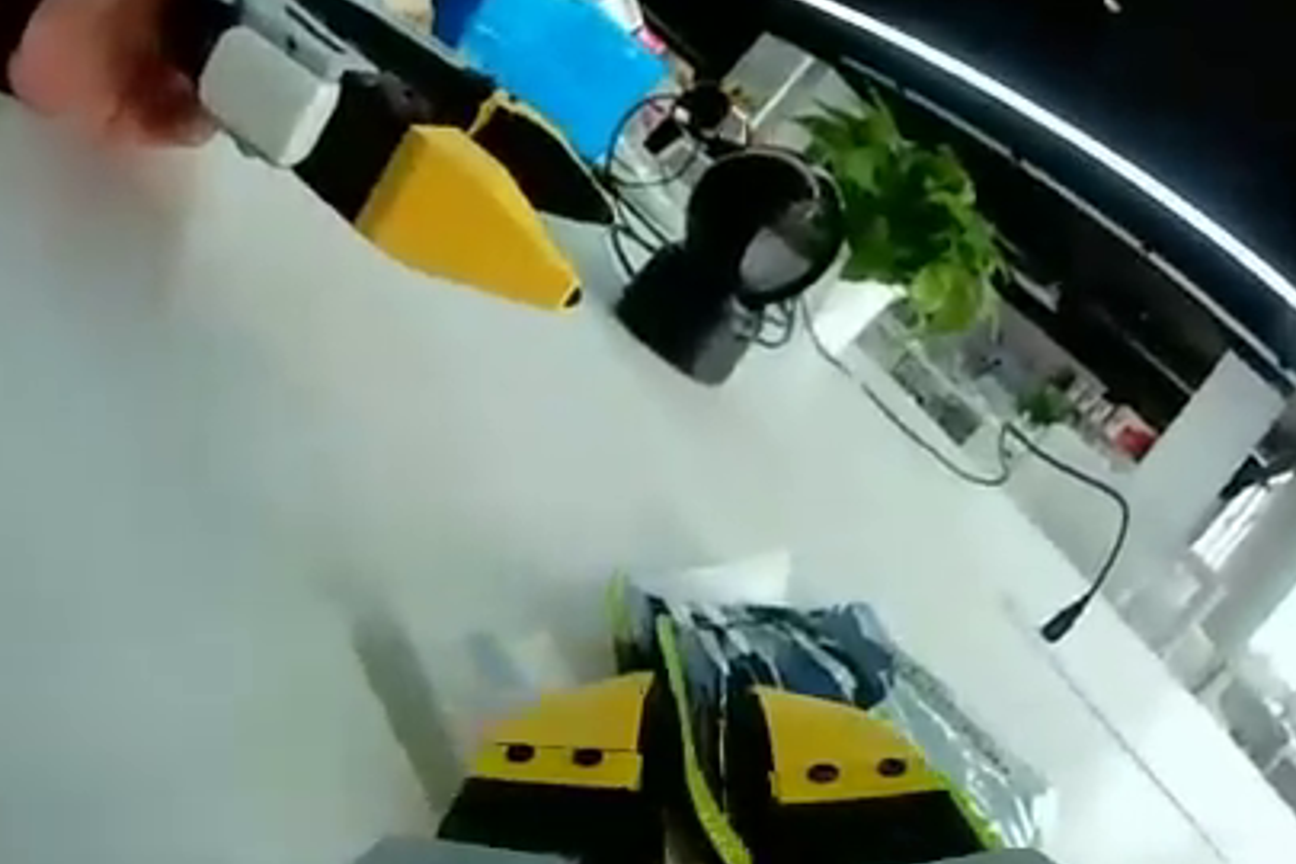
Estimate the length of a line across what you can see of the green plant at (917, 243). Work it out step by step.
Actual size ≈ 34.0 cm
Edges: (843, 107), (965, 332)
Size in pixels = √((965 − 843)² + (332 − 107)²) = 256 px
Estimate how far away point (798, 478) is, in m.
0.370
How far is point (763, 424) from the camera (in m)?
0.408
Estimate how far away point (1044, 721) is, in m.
0.305
